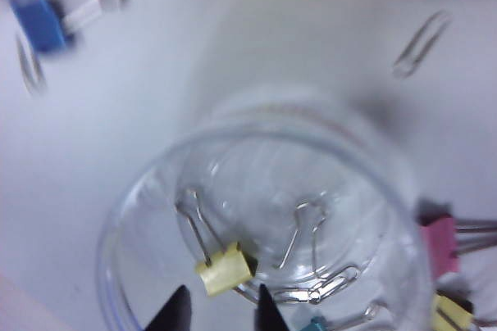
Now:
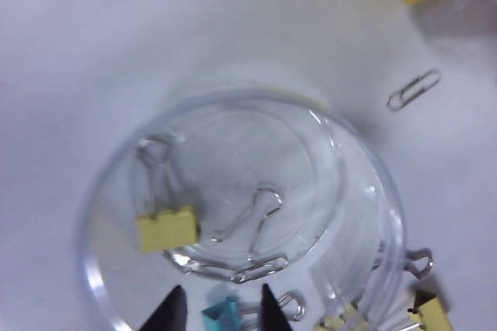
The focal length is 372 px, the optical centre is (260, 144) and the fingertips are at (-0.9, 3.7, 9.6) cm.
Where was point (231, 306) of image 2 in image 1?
[318, 328]
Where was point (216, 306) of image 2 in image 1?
[303, 330]
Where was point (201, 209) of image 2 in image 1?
[251, 241]
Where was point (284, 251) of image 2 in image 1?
[352, 258]
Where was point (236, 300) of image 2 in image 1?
[321, 320]
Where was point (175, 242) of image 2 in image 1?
[236, 280]
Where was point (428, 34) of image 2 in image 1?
out of view
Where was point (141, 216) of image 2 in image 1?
[198, 264]
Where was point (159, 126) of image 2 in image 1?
[182, 177]
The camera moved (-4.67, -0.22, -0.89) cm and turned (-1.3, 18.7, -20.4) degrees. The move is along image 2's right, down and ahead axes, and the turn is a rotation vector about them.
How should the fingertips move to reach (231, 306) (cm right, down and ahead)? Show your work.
Match in image 1: (318, 328)
Lens distortion: small
Corrected for the turn = (318, 328) rotated by (1.3, -18.7, 20.4) degrees = (130, 310)
Disparity in x = 130 - 231 = -101 px
Pixels from centre = 130 - 260 = -130 px
Depth = (focal length * move right - pixels from centre * move ahead) / disparity = (372 * (-4.67) - (-130) * (-0.89)) / (-101) = (-1737.24 - 115.7) / (-101) = -1852.94 / (-101) = 18.3 cm
Right of the camera = (x - centre x) * depth / focal length = (231 - 260) * 18.3 / 372 = -1.4 cm
Down from the camera = (y - centre y) * depth / focal length = (306 - 144) * 18.3 / 372 = 8.0 cm
From the fingertips = (right, down, depth) - fingertips = (-1.4, 8.0, 18.3) - (-0.9, 3.7, 9.6) = (-0.5, 4.3, 8.7) cm
Between the fingers? no
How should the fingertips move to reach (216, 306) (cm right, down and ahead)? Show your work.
Match in image 1: (303, 330)
Lens distortion: small
Corrected for the turn = (303, 330) rotated by (1.3, -18.7, 20.4) degrees = (114, 309)
Disparity in x = 114 - 216 = -102 px
Pixels from centre = 114 - 260 = -146 px
Depth = (focal length * move right - pixels from centre * move ahead) / disparity = (372 * (-4.67) - (-146) * (-0.89)) / (-102) = (-1737.24 - 129.94) / (-102) = -1867.18 / (-102) = 18.3 cm
Right of the camera = (x - centre x) * depth / focal length = (216 - 260) * 18.3 / 372 = -2.2 cm
Down from the camera = (y - centre y) * depth / focal length = (306 - 144) * 18.3 / 372 = 8.0 cm
From the fingertips = (right, down, depth) - fingertips = (-2.2, 8.0, 18.3) - (-0.9, 3.7, 9.6) = (-1.3, 4.3, 8.7) cm
Between the fingers? no
